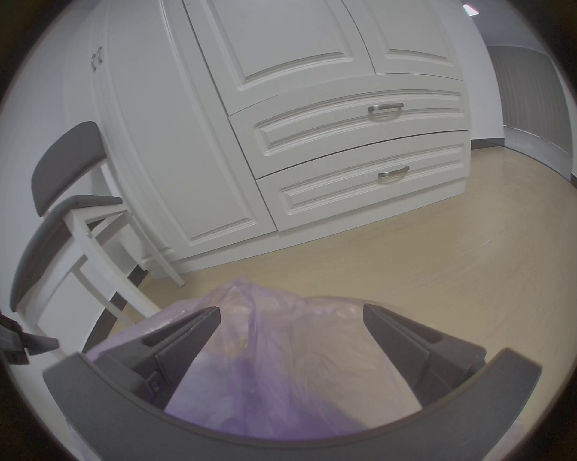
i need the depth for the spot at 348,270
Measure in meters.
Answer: 0.391 metres.
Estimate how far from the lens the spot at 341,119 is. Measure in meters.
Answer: 0.327 metres.
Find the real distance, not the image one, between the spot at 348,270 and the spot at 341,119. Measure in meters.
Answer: 0.388 metres.
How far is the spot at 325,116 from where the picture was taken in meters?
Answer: 0.323 metres.
